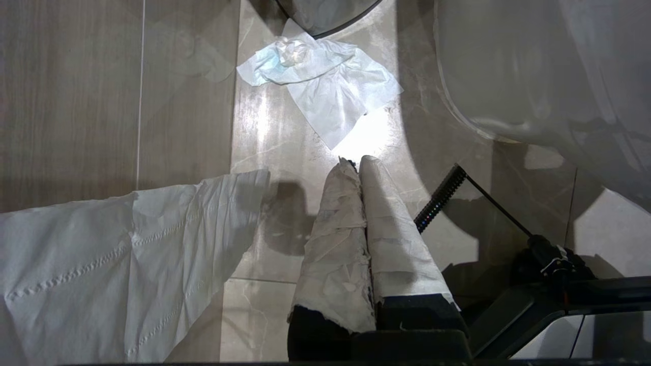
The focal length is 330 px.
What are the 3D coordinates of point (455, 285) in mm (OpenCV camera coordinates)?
(243, 181, 609)

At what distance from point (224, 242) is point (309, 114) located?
0.35 m

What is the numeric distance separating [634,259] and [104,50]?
86.1cm

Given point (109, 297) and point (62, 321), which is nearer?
point (62, 321)

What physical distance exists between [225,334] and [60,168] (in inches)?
18.87

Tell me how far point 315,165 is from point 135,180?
1.038 ft

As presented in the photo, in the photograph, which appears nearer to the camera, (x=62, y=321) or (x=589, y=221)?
(x=62, y=321)

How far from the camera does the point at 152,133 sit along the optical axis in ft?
1.11

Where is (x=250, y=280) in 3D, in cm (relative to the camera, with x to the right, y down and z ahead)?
(-13.3, 16.9, 60.7)

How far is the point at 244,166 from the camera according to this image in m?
0.59

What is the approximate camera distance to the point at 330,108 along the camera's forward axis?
575 mm

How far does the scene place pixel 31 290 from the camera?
9.6 centimetres

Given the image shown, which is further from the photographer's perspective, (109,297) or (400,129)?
(400,129)

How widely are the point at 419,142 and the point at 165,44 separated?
1.373ft

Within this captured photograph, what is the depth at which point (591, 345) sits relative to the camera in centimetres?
34.6

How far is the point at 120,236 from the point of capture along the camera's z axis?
13.4 centimetres

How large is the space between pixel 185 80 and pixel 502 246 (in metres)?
0.58

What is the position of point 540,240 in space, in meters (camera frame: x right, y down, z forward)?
(0.312, 0.075, 0.471)

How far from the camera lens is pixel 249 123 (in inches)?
23.12

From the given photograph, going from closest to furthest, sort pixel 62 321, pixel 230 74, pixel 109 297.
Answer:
pixel 62 321 → pixel 109 297 → pixel 230 74

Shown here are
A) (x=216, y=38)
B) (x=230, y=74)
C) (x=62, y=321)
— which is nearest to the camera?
(x=62, y=321)

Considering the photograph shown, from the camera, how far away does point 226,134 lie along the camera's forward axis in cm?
55.9

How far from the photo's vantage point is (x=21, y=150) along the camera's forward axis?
201 millimetres
